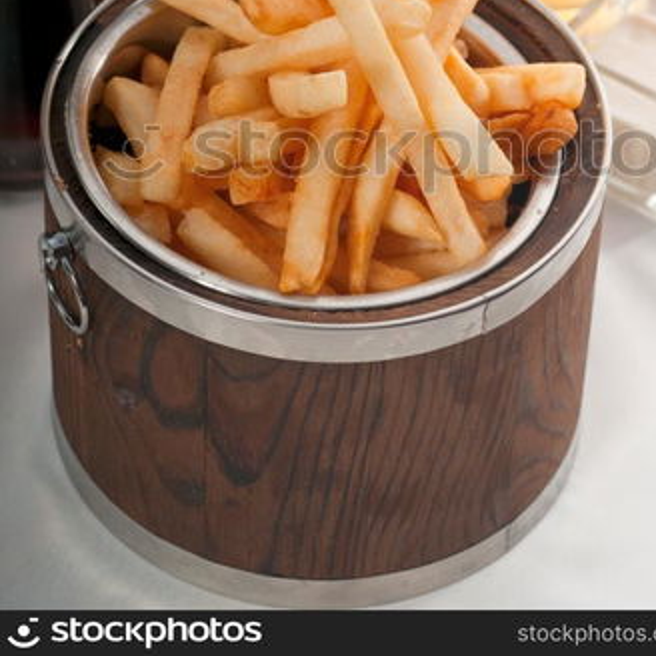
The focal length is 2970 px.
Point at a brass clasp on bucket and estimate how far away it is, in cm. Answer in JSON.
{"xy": [63, 281], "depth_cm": 78.2}
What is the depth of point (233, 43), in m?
0.810
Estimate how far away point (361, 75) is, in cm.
77.5
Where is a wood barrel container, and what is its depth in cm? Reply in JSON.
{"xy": [311, 379], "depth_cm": 75.6}
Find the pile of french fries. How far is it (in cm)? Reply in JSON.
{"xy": [335, 115], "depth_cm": 77.2}
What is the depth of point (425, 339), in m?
0.752
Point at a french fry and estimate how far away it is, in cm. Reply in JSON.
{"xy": [321, 191], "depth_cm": 75.7}
